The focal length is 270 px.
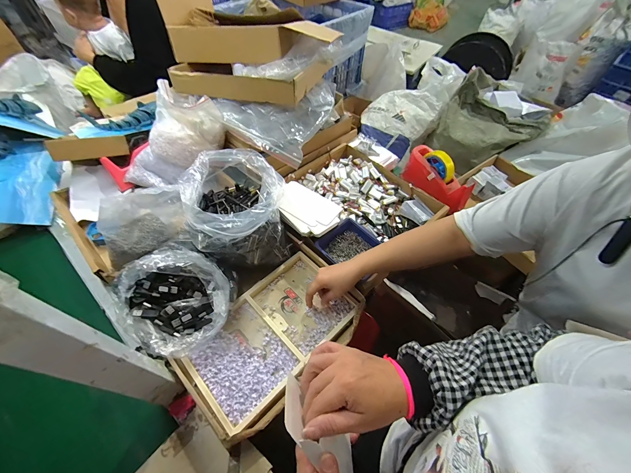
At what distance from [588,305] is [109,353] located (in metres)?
0.650

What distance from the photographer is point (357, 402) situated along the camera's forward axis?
26.2cm

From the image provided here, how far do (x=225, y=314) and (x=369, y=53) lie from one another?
6.575 ft

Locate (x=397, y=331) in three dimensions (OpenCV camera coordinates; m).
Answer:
(0.347, 0.404, 1.157)

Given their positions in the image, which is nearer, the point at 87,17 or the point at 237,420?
the point at 237,420

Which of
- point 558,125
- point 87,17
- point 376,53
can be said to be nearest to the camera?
point 87,17

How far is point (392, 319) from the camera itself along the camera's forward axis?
45.45 inches

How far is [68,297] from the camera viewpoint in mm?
625

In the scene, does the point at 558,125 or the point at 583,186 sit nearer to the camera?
the point at 583,186

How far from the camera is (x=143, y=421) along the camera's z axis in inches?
18.61

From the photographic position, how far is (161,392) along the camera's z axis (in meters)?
0.443

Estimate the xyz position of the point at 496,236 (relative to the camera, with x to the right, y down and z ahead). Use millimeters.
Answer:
(316, 0, 479)

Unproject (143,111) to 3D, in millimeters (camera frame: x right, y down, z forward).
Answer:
(-556, -403, 879)

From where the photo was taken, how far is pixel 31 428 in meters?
0.468

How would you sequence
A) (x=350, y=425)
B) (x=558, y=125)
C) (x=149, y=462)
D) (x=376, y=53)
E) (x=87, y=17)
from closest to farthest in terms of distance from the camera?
(x=350, y=425), (x=149, y=462), (x=87, y=17), (x=558, y=125), (x=376, y=53)

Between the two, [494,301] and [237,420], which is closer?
[237,420]

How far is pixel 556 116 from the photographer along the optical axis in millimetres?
1313

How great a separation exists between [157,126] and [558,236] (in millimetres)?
883

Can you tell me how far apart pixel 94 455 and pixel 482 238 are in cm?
74.5

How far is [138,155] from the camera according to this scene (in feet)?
2.389

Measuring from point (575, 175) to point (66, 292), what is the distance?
1.014 meters

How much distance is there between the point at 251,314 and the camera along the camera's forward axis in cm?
57.2

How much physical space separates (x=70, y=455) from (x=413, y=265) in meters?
0.674
